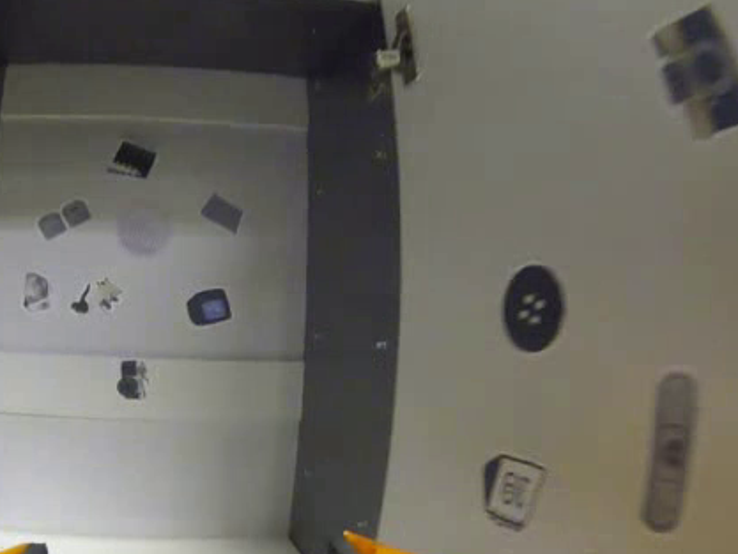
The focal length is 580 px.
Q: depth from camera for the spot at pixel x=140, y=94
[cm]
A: about 57.4 centimeters
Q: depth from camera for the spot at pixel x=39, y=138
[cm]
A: about 52.8 centimeters
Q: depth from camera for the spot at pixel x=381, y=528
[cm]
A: about 38.8 centimeters
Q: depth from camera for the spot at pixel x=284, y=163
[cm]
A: about 63.1 centimeters
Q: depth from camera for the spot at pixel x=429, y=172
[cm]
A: about 37.9 centimeters
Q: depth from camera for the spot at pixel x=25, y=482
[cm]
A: about 48.3 centimeters
